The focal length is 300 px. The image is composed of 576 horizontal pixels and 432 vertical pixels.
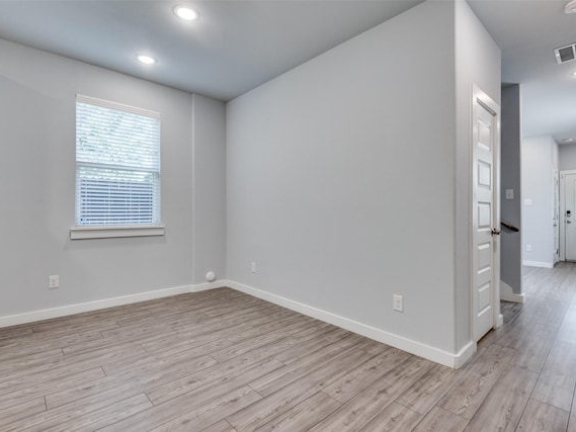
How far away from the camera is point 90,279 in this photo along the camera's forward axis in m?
3.36

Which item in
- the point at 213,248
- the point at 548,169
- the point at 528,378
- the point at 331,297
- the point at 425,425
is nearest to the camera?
the point at 425,425

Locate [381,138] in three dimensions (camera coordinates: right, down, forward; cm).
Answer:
(79, -66, 253)

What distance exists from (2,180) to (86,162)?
0.70 m

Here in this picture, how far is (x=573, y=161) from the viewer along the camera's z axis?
668 centimetres

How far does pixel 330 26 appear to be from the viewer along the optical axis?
8.48 ft

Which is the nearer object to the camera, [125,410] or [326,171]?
[125,410]

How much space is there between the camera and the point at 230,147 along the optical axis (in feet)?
14.4

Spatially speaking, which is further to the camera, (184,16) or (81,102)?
(81,102)

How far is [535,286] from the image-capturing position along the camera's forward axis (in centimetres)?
443

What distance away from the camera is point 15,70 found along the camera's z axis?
295 cm

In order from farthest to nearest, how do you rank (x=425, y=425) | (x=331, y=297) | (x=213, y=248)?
(x=213, y=248) → (x=331, y=297) → (x=425, y=425)

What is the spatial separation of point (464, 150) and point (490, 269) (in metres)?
1.23

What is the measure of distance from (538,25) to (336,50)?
1.69 m

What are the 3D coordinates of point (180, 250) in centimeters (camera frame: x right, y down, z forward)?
(-143, 46, 405)

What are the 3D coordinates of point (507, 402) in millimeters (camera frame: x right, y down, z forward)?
(1289, 1093, 1741)

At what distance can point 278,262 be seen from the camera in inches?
142

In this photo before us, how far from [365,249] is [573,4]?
241 centimetres

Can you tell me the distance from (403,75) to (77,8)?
8.62 feet

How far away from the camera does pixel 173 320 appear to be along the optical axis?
10.1 feet

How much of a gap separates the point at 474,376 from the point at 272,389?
4.45 ft

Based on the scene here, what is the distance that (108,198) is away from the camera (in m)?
3.49

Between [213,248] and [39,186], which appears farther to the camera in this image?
[213,248]
